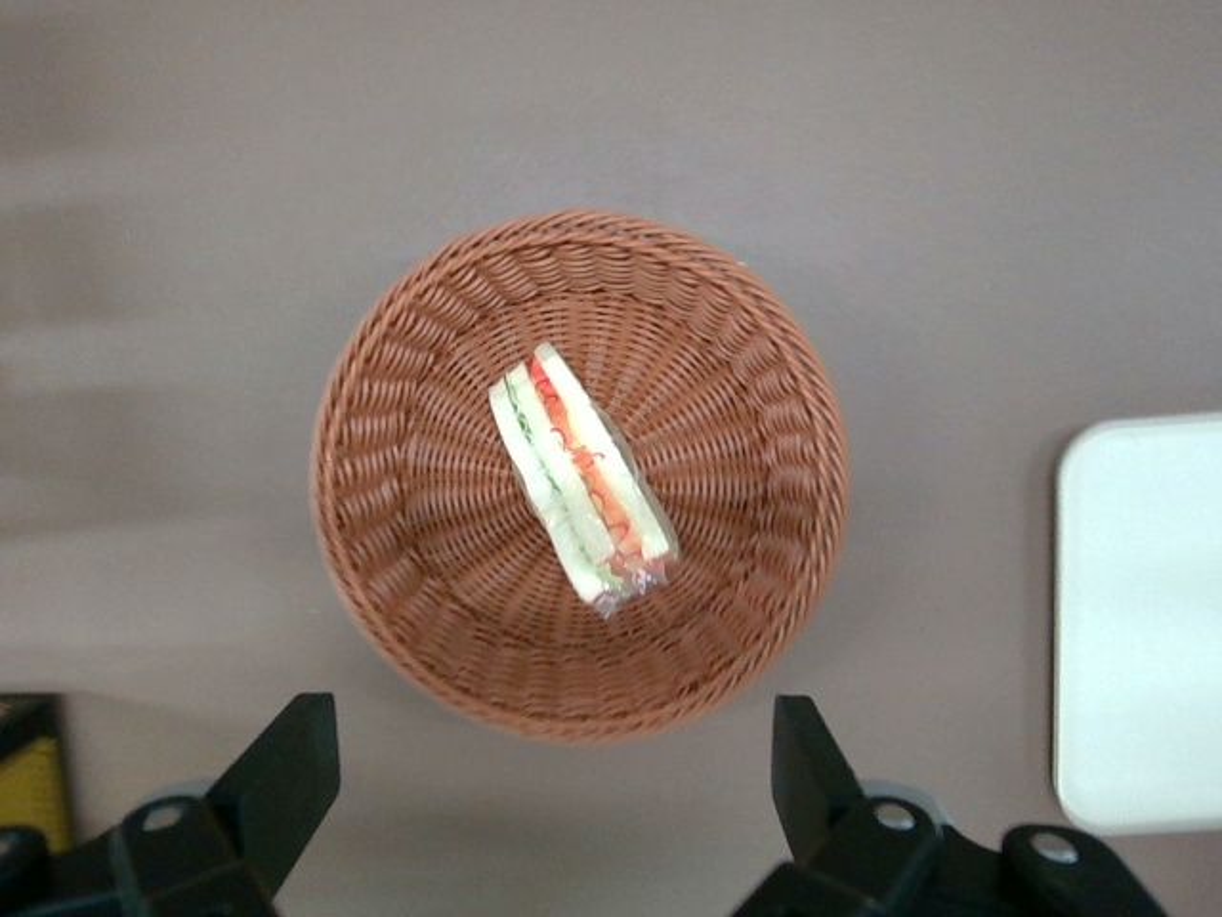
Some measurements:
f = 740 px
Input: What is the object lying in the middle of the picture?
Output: A wrapped sandwich
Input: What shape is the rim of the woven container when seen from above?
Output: The rim of the woven container is round.
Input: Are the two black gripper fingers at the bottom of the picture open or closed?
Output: Open, spread apart
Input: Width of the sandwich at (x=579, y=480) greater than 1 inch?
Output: Yes.
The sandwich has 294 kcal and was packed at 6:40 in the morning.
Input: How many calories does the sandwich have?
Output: 294 kcal
